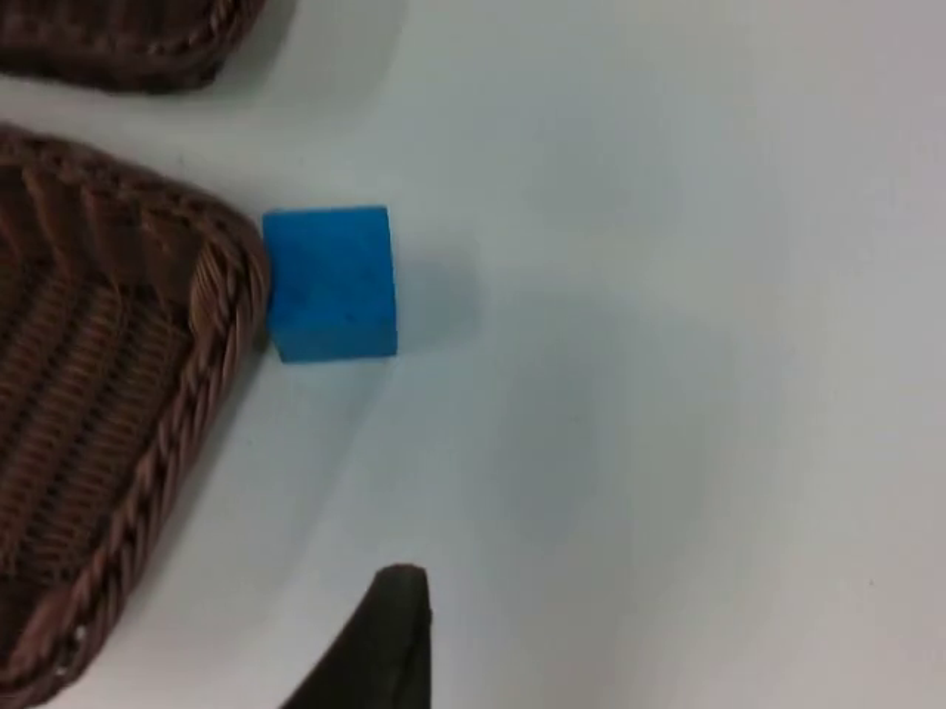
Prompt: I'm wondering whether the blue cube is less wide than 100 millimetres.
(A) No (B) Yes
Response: (B) Yes

